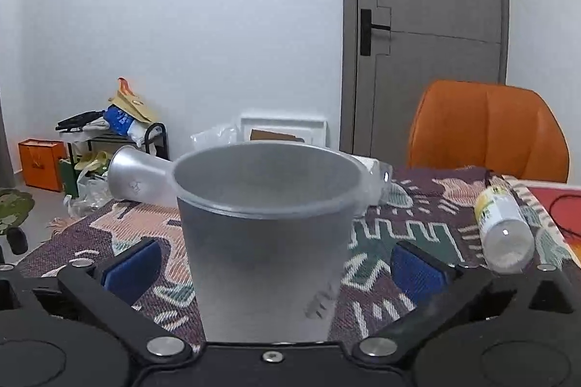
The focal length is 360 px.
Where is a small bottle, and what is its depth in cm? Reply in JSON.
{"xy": [506, 236], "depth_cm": 31.9}
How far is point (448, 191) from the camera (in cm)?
51.8
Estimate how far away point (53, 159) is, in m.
2.10
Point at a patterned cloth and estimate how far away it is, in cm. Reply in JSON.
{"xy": [430, 210], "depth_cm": 47.3}
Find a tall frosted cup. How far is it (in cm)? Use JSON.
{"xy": [266, 212], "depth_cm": 11.9}
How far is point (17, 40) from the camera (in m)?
2.05
